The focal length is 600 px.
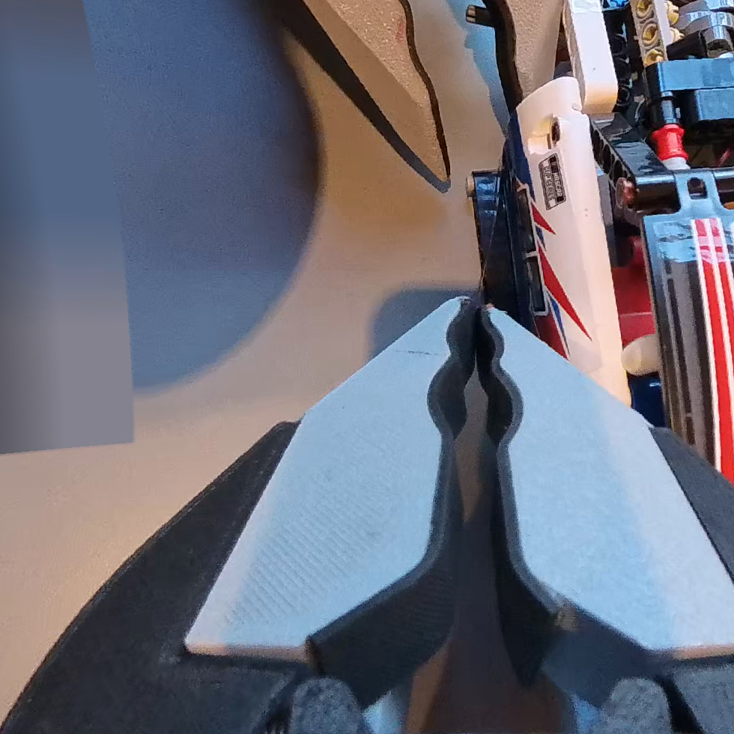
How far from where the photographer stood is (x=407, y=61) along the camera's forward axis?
0.495ft

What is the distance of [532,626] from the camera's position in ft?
0.227

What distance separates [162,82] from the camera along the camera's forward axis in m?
0.210

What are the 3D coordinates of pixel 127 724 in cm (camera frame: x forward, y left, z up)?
(6.2, 2.2, -3.4)

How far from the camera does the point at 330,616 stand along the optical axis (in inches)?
2.70

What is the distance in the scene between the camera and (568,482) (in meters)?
0.081

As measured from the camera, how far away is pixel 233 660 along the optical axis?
0.220 ft

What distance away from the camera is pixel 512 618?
76 mm

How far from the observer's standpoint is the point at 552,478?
0.082 meters

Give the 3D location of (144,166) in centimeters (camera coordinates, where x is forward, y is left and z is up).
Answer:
(20.6, 6.6, 6.3)

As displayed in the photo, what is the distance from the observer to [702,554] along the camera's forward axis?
0.223 ft
